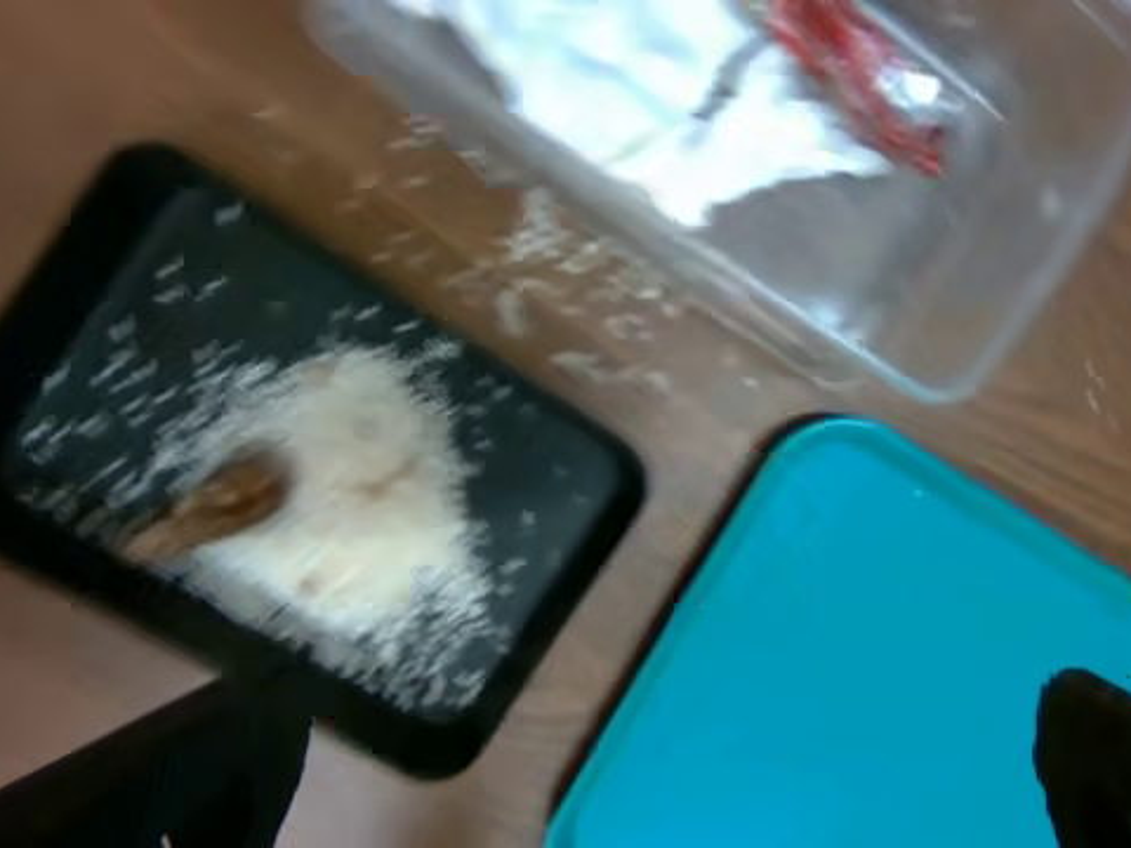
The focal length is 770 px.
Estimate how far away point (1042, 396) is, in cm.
42.5
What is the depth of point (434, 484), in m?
0.374
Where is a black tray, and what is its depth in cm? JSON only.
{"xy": [163, 220], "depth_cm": 34.5}
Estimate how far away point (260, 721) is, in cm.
8.5
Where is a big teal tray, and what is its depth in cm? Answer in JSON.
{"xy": [823, 726], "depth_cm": 41.6}
